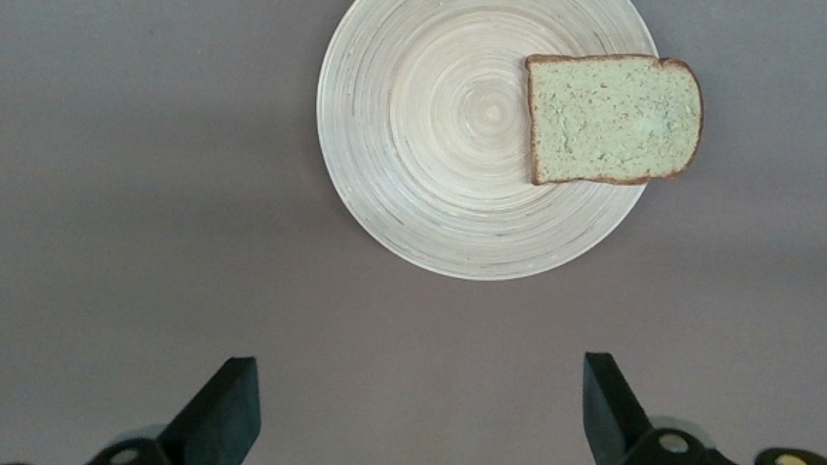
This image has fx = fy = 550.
From the hand's current position, the bread at <616, 119> is to the right.
Straight-line range from the fingertips to the plate at <423, 112>: 35.7 cm.
The approach-axis offset between the TCP and the bread at <616, 119> is 30.6 cm.
